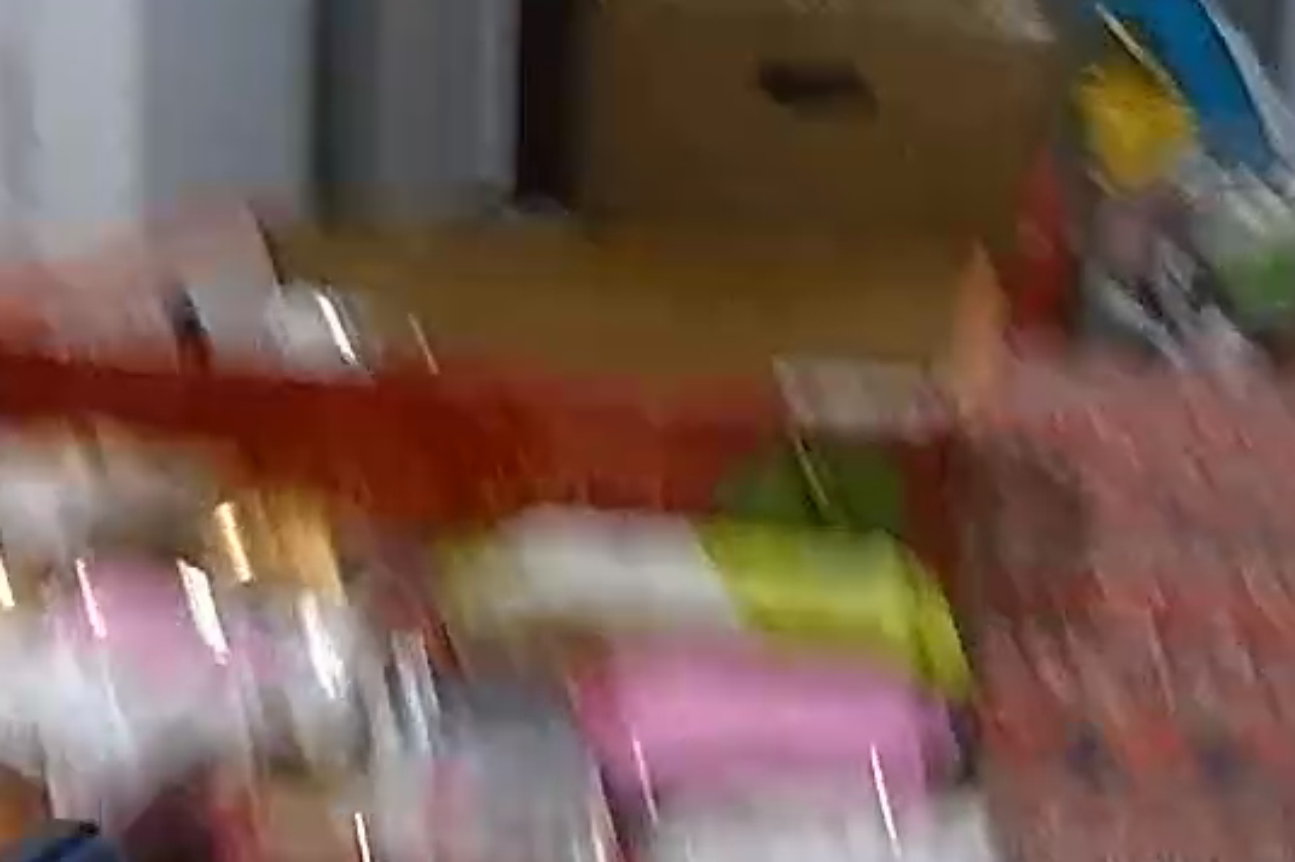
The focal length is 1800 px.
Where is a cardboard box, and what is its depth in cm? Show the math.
Location: (817, 97)
Endpoints: (580, 80), (1057, 117)
Apparent size = sqrt((1057 - 580)**2 + (117 - 80)**2) = 478 px
Actual size ~ 39.5 cm
Depth = focal length * actual size / apparent size = 1800 * 39.5 / 478 = 148.7 cm
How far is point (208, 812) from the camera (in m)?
0.36
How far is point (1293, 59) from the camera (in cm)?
303.7
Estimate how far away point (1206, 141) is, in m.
2.71
